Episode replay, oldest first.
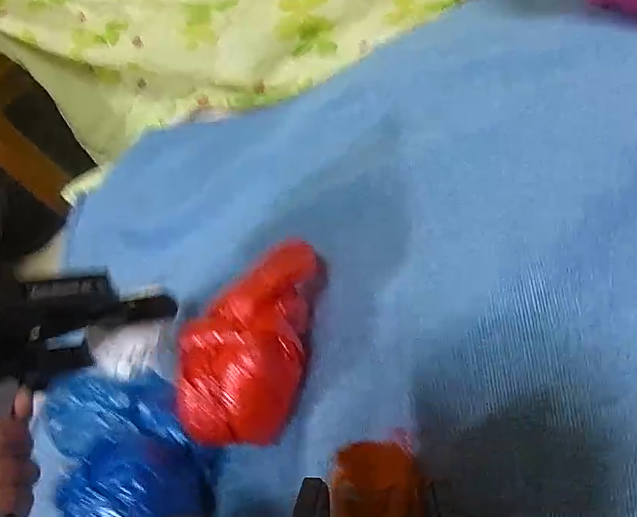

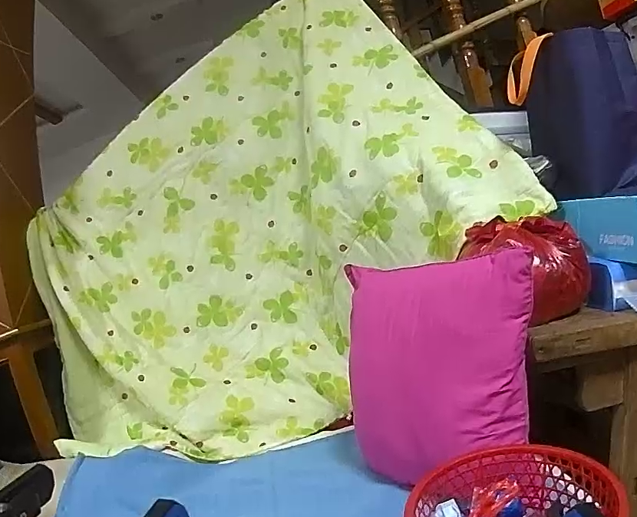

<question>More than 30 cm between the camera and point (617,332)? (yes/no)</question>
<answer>Yes.</answer>
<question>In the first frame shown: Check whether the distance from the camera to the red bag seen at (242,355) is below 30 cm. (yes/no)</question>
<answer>Yes.</answer>
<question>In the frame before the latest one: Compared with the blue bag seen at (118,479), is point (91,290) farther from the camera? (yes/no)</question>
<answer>Yes.</answer>
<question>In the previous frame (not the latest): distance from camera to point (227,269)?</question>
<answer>Roughly 33.7 cm.</answer>
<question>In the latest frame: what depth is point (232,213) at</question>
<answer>Looks like 136.9 cm.</answer>
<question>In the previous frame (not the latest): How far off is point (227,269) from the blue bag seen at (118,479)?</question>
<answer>The distance is about 19.3 cm.</answer>
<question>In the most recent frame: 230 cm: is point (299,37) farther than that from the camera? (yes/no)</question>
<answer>No.</answer>
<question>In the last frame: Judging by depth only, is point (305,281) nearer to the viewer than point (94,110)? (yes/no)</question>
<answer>Yes.</answer>
